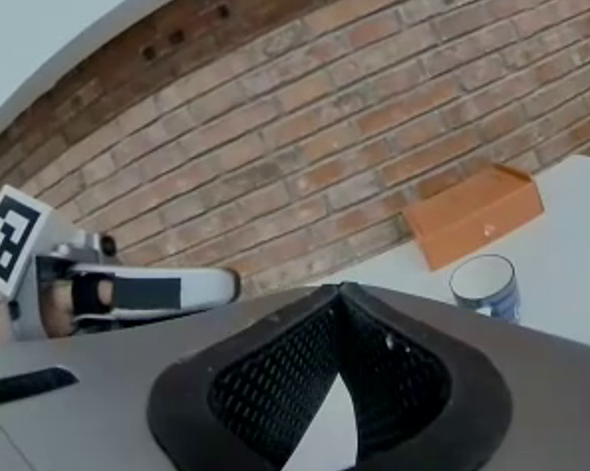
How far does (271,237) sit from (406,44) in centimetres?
50.6

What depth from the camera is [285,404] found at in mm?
94

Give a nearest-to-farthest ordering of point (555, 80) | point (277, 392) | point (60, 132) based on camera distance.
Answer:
point (277, 392)
point (555, 80)
point (60, 132)

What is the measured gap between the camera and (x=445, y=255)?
19.72 inches

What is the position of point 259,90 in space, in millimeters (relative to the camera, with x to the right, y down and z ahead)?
(-79, -288, 559)

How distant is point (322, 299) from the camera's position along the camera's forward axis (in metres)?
0.109

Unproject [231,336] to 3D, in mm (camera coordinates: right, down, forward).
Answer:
(-17, 27, 83)

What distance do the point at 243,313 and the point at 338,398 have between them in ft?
1.211

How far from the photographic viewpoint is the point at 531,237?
430mm

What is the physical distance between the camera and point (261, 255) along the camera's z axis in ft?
2.326

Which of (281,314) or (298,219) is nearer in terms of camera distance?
(281,314)

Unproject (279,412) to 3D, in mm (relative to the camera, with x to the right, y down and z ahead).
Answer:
(-6, 54, 91)

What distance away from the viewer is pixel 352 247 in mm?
673

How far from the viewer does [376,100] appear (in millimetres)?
535

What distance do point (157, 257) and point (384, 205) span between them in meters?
0.561

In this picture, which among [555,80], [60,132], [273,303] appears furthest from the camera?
[60,132]

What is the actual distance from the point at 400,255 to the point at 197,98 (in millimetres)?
544

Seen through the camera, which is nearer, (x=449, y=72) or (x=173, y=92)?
(x=449, y=72)

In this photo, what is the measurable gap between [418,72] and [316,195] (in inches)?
13.16

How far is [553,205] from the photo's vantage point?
0.448 meters

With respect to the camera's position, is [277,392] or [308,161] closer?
[277,392]

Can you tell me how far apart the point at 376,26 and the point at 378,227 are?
42.6cm

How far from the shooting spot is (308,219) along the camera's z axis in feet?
2.157
